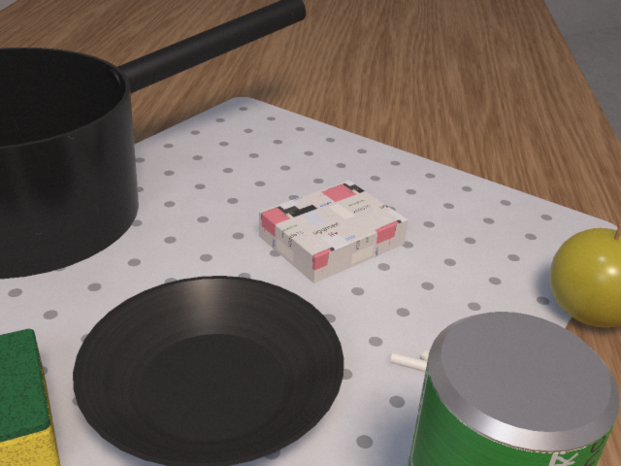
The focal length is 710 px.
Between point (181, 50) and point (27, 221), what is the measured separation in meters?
0.18

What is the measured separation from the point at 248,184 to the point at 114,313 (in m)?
0.20

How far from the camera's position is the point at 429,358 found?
25.2 centimetres

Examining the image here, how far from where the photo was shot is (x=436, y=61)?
83.4 centimetres

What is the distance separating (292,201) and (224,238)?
2.21 inches

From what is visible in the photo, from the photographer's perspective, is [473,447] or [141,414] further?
[141,414]

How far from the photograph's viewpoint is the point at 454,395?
23.5 cm

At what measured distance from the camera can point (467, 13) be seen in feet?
3.28

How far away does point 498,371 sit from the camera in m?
0.24

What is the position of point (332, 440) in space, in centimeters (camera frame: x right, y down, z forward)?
(1.1, 10.8, 36.8)

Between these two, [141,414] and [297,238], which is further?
[297,238]

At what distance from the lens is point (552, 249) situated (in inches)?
20.51

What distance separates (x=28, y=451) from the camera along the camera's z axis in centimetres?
32.7

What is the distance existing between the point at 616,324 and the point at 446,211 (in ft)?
0.55

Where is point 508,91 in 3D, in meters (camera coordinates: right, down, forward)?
(0.216, -0.154, 0.768)

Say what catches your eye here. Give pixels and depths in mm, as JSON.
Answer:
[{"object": "box", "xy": [332, 230], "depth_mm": 488}, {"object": "plate", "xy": [208, 371], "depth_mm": 399}, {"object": "pot", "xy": [44, 180], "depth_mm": 436}]

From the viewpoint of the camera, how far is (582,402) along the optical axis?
0.23m

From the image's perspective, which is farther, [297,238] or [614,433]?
[297,238]
